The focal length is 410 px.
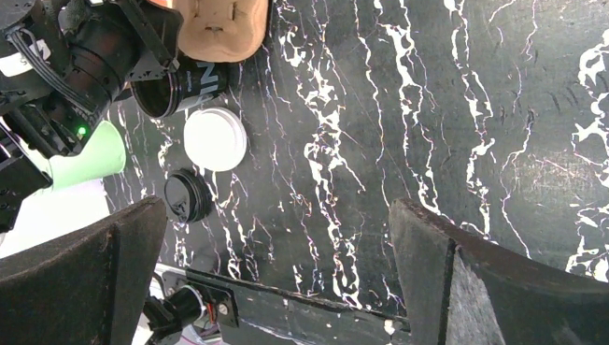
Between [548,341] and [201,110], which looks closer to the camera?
[548,341]

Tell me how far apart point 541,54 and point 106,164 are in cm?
70.9

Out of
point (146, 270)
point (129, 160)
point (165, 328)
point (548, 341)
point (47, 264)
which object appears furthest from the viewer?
point (129, 160)

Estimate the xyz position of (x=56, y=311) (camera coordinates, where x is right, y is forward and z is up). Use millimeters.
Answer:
(-50, 81, -28)

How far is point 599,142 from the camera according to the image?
0.322m

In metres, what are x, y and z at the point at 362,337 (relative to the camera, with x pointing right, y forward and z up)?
(0.075, 0.532, -0.212)

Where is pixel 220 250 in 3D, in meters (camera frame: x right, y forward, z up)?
(-0.137, 0.664, -0.126)

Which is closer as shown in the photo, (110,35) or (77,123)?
(77,123)

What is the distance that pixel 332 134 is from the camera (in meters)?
0.471

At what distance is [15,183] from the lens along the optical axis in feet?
0.878

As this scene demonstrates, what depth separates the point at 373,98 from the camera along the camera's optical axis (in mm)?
428

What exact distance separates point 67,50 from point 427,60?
302mm

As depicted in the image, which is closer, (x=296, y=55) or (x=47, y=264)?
(x=47, y=264)

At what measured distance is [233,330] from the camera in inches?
27.87

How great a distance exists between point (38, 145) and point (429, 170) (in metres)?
0.341

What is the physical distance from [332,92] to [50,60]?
0.921 ft

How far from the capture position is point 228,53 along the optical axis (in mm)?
466

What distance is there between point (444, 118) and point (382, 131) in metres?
0.067

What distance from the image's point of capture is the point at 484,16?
34.4cm

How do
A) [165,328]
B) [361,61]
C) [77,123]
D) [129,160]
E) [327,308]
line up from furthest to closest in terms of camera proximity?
[129,160]
[165,328]
[327,308]
[361,61]
[77,123]

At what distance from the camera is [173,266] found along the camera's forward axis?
772 millimetres

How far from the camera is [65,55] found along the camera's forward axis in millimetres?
262

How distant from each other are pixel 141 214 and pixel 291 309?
51.0 centimetres
